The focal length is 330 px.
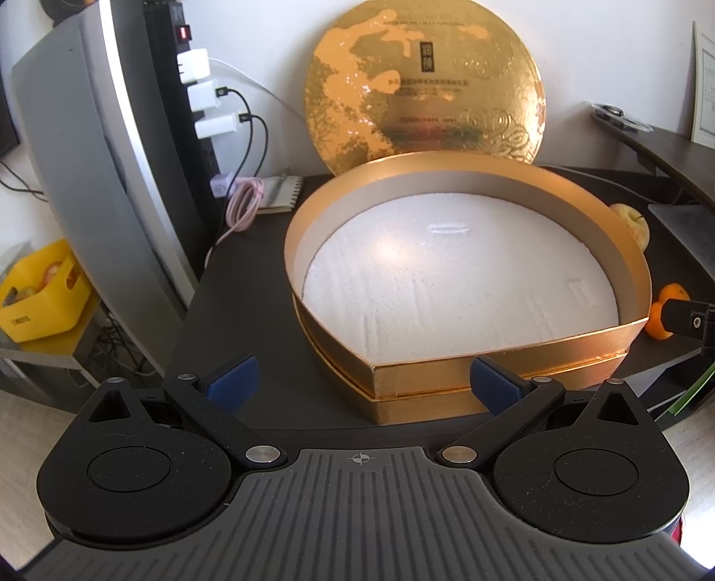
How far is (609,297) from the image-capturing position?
29.8 cm

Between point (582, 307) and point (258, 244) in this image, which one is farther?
point (258, 244)

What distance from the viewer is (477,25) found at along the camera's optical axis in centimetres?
35.6

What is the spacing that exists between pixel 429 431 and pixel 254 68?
0.56 meters

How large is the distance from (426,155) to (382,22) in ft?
0.70

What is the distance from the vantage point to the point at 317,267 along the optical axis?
0.37 m

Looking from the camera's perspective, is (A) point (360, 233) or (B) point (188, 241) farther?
(B) point (188, 241)

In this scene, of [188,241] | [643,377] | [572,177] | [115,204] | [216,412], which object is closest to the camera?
[216,412]

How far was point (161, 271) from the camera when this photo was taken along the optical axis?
0.46 m

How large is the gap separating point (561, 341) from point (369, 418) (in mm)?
155

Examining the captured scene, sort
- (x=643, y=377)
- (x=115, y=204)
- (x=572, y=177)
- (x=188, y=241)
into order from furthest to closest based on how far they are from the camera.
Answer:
(x=572, y=177)
(x=188, y=241)
(x=115, y=204)
(x=643, y=377)

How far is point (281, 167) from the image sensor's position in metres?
0.58

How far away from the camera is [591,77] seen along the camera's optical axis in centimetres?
44.4

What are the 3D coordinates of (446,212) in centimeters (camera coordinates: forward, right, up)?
(43.2, 10.8, 9.6)

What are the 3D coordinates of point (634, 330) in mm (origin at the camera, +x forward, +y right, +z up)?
(195, 209, -37)

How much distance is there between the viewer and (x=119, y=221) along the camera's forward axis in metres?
0.38

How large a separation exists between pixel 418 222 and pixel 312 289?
0.542 ft

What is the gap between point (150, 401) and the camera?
0.08m

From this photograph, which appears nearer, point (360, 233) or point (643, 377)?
point (643, 377)

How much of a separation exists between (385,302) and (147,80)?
43.8 centimetres

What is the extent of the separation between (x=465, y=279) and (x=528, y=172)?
197 millimetres

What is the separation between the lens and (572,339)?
188 millimetres

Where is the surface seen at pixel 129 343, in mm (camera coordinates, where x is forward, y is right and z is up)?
(780, -689, -176)
